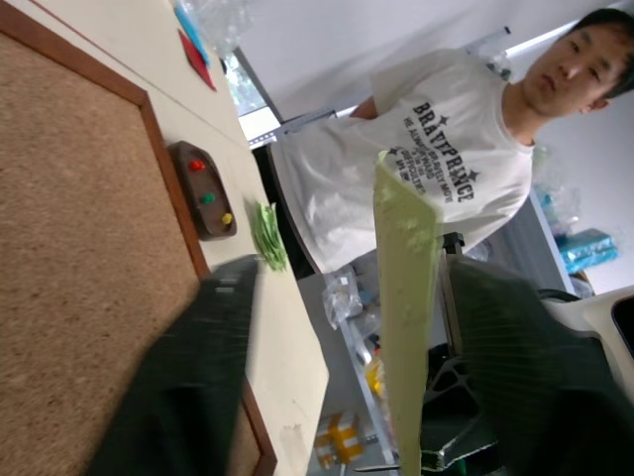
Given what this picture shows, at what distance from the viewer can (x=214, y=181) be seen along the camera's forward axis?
0.373 meters

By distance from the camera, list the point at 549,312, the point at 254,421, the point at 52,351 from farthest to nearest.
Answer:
1. the point at 254,421
2. the point at 52,351
3. the point at 549,312

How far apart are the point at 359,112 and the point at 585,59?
498mm

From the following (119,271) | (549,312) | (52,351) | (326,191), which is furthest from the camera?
(326,191)

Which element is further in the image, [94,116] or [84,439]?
[94,116]

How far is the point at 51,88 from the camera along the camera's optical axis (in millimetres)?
189

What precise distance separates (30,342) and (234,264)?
0.089 m

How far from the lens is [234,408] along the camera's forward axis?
7.4 centimetres

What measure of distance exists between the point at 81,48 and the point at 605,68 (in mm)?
931

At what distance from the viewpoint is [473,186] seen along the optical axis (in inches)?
37.05

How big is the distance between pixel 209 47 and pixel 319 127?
1.586ft

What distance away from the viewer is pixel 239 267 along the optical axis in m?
0.096

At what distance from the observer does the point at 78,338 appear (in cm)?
15.3

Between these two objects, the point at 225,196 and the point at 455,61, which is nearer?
the point at 225,196

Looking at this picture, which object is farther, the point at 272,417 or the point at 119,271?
the point at 272,417

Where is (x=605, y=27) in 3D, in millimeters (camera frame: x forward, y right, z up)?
(772, 578, 424)

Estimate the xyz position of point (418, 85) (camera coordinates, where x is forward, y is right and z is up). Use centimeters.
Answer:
(94.8, 24.9, 37.5)

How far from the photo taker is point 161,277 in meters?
0.229

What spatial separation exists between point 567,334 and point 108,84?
0.891ft

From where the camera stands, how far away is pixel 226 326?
7.1 centimetres

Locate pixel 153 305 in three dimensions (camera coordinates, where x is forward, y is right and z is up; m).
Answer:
(0.210, -0.087, -0.036)

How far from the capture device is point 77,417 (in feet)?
0.461

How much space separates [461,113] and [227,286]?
97.0 centimetres
